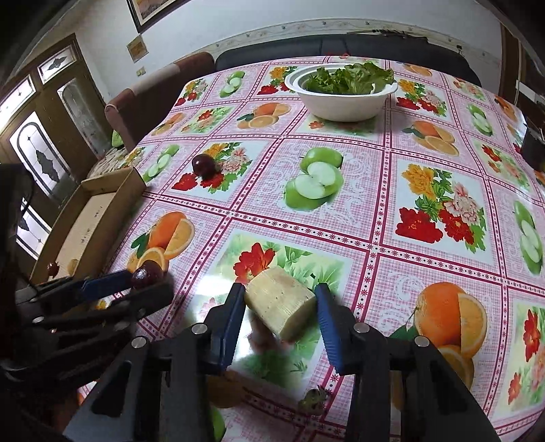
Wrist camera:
**Let me know how far beyond the pale cylinder chunk located at (280, 304) the spot at (409, 107) sits along the viewing direction. Answer in a sentence.**
Depth-wise, the spot at (409, 107) exceeds the pale cylinder chunk located at (280, 304) by 13.9 cm.

**Which is farther from the spot the photo was taken from, the spot at (395, 302) or the spot at (201, 175)? Answer in a sentence.**
Checking the spot at (395, 302) against the spot at (201, 175), the farther from the camera turns out to be the spot at (201, 175).

**How far do you reckon the pale cylinder chunk located at (280, 304) is from the spot at (201, 175)? Answer in a sentence.**
The real-world distance between the pale cylinder chunk located at (280, 304) and the spot at (201, 175) is approximately 17.6 cm.

**What distance separates the spot at (287, 332) from the camera? Answer in a sentence.**
The camera's distance to the spot at (287, 332) comes out to 10.1 cm.

**Please report the distance between the lens and the spot at (274, 85). Answer in a sentence.**
The range from the camera to the spot at (274, 85) is 34.0 cm.

